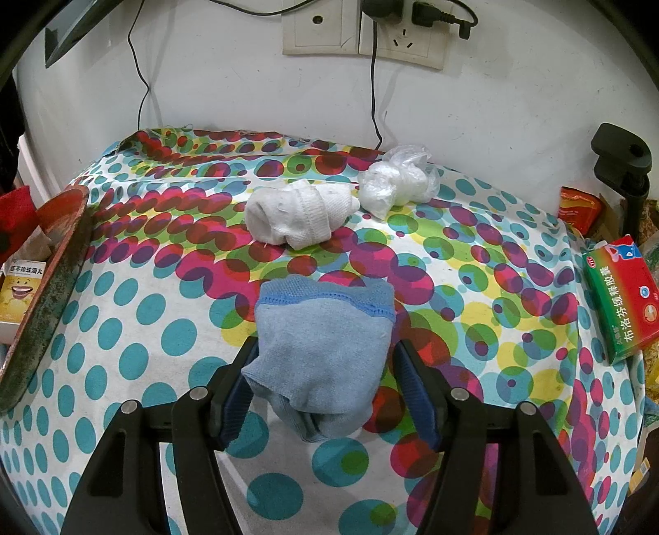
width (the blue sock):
0.048 metres
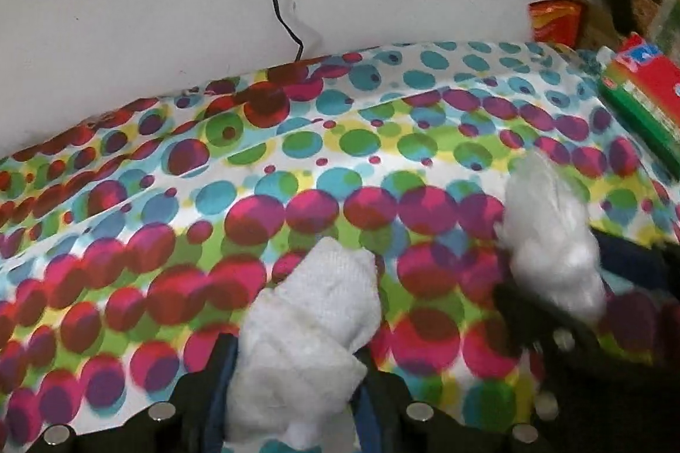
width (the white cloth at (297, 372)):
0.035 metres
